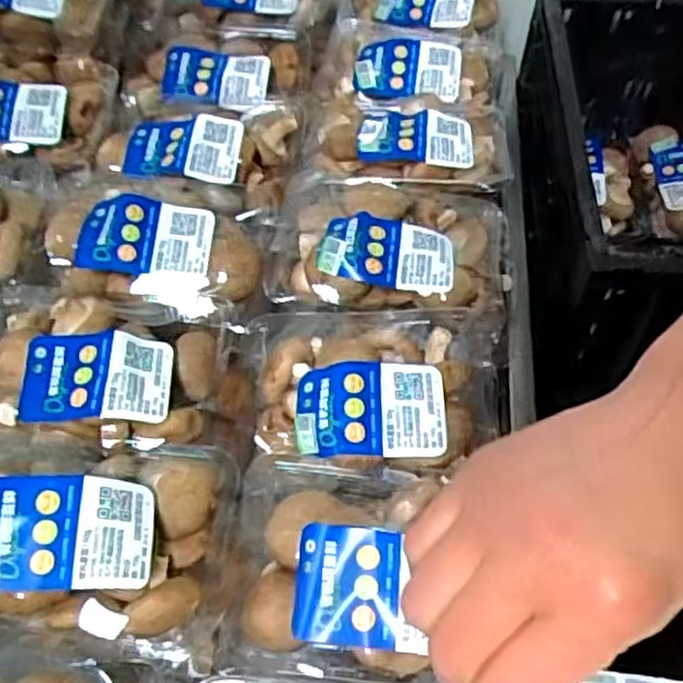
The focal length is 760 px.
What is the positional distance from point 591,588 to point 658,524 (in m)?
0.030

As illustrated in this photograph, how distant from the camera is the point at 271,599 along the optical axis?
409 millimetres

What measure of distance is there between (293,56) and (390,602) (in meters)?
0.528

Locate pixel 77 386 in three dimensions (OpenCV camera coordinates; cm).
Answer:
(-16.5, 2.8, 47.6)

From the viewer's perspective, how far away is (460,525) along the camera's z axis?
0.248 metres

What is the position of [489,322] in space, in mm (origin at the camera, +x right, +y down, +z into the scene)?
(109, -14, 555)

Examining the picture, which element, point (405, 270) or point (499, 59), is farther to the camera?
point (499, 59)

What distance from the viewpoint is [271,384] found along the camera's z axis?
512 mm

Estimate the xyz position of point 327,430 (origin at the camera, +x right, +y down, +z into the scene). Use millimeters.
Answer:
(-9, 54, 462)

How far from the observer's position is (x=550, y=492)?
9.16 inches

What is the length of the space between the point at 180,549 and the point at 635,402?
0.925 ft

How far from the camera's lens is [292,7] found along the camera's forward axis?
0.756 meters

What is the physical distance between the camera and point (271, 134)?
0.648m

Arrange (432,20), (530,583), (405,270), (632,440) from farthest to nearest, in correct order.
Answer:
1. (432,20)
2. (405,270)
3. (632,440)
4. (530,583)

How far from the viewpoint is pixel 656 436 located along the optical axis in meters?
0.249

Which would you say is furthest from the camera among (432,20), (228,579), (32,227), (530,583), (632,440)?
(432,20)

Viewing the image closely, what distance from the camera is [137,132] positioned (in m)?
0.625

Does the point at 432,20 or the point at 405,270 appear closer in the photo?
the point at 405,270

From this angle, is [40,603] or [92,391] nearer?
[40,603]

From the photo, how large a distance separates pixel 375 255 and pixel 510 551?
1.117 feet

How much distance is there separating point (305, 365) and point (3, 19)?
1.432 ft

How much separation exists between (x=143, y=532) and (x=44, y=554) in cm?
5.1

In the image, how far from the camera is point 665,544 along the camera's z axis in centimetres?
21.9
